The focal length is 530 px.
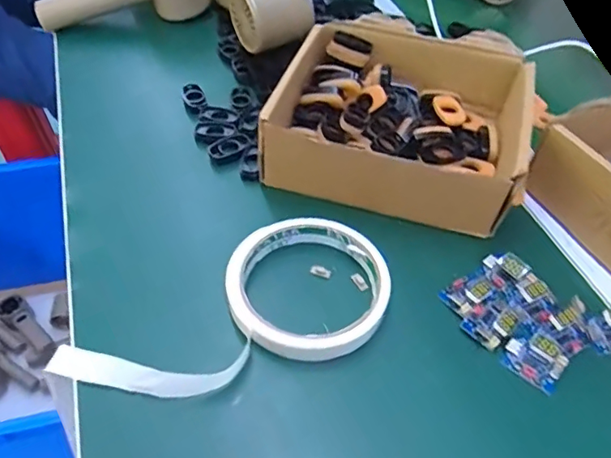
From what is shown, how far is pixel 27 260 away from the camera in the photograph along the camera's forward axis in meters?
1.05

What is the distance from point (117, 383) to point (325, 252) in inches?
5.53

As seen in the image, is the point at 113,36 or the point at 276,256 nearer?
the point at 276,256

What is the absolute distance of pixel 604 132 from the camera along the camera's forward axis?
39.8cm

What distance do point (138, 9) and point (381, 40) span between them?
0.810 ft

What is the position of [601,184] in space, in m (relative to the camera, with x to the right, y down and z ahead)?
(0.179, -0.027, 0.319)

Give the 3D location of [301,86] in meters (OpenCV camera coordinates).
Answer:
(-0.003, -0.104, 0.384)

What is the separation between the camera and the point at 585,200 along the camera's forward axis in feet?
1.09

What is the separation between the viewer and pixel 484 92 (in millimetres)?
416

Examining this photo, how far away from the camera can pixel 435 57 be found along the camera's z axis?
41.0 centimetres

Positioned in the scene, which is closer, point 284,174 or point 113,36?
point 284,174

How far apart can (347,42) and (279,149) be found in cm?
12.8

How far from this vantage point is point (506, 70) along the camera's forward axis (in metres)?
0.40

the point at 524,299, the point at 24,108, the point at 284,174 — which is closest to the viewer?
the point at 524,299

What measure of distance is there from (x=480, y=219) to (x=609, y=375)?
11.2cm

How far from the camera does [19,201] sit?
937 mm

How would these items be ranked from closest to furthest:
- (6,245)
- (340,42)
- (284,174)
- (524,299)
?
(524,299) < (284,174) < (340,42) < (6,245)

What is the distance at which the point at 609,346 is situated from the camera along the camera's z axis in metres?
0.29

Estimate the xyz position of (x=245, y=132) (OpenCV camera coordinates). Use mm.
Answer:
(-46, -73, 399)

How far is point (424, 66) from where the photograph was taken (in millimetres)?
418

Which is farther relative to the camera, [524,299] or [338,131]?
[338,131]

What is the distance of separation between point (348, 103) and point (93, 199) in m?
0.20
